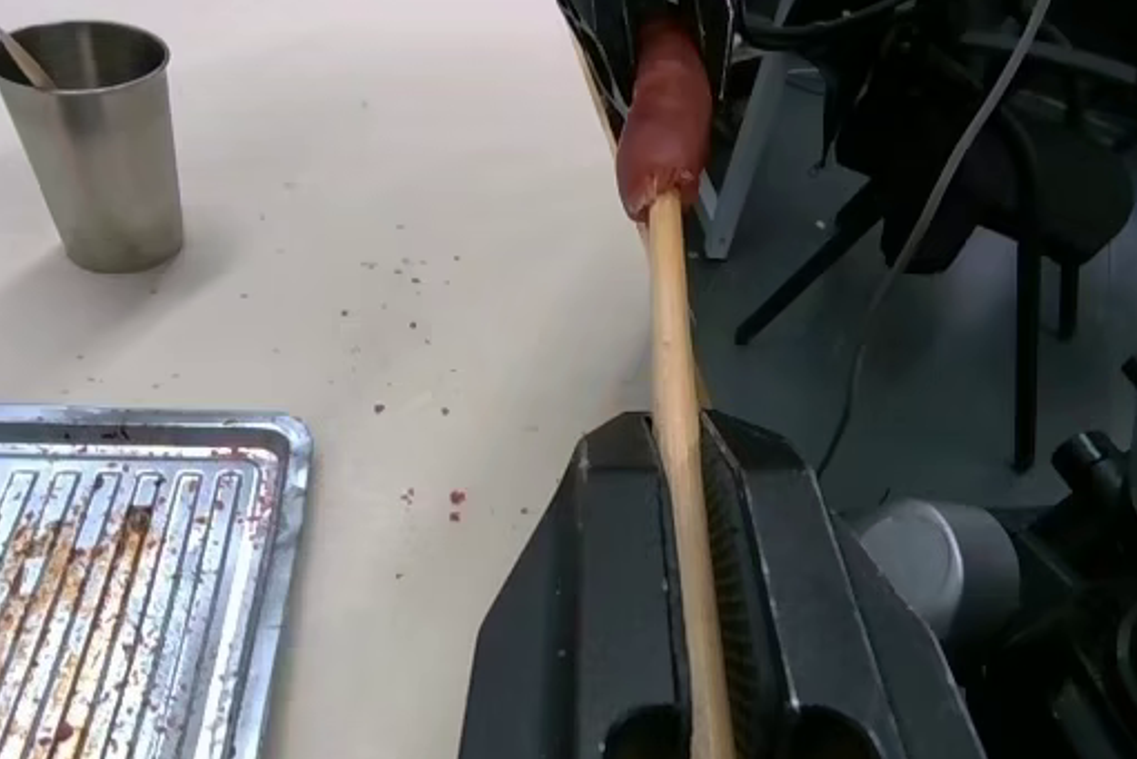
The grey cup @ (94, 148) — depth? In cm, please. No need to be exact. 33 centimetres
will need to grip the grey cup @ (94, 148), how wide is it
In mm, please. 55 millimetres
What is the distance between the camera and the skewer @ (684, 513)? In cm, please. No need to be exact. 8 centimetres
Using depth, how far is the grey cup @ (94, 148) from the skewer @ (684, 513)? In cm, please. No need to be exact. 33 centimetres
